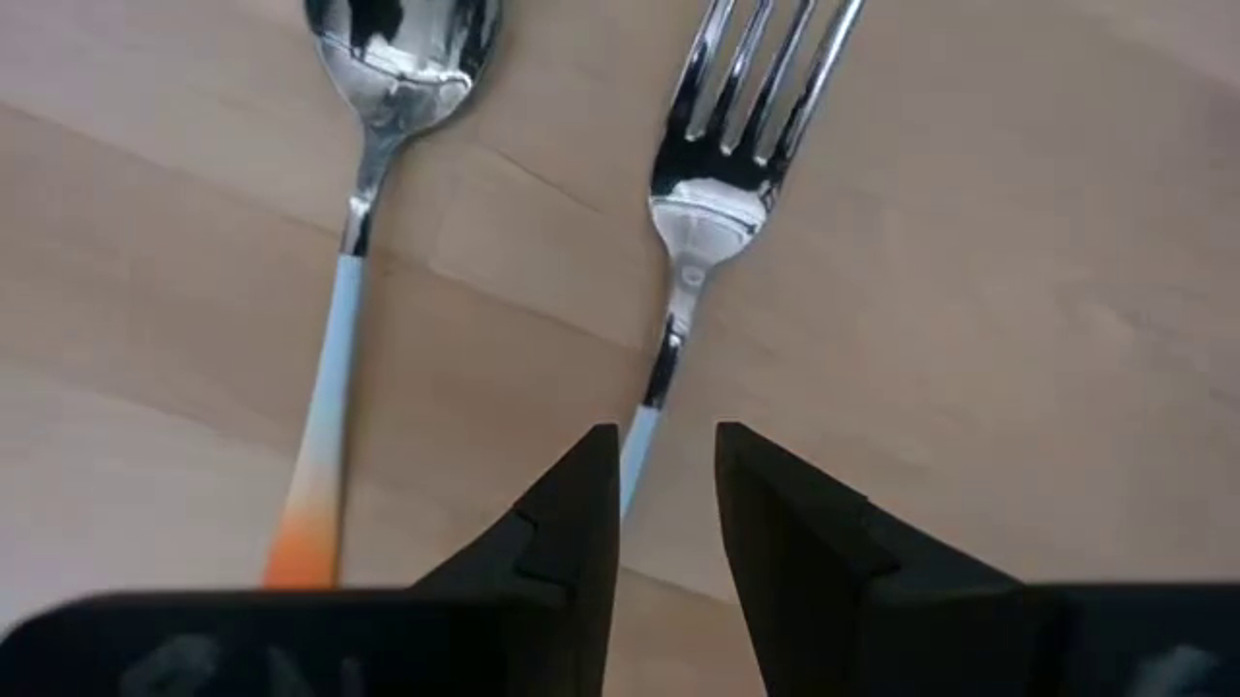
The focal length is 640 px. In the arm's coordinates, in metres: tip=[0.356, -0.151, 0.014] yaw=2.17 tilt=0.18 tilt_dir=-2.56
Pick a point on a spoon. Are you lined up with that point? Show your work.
Spoon: pixel (378, 134)
Spot straight below the gripper: (668, 402)
Gap right in the picture ≈ -0.059 m
Gap up in the picture ≈ 0.056 m
Picture right, in the arm's axes = (cos(yaw), sin(yaw)) = (cos(2.17), sin(2.17)) = (-0.564, 0.826)
Picture up, in the arm's axes = (-sin(yaw), cos(yaw)) = (-0.826, -0.564)
Move = gap right × picture right + gap up × picture up = -0.059 × (-0.564, 0.826) + 0.056 × (-0.826, -0.564) = (-0.013, -0.080) m
Target = tip + move = (0.356, -0.151) + (-0.013, -0.080) = (0.343, -0.231) m
Distance to move = √((-0.013)² + (-0.080)²) = 0.081 m
Lined up (within 0.02 m)? 0.081 ≥ 0.02, so no
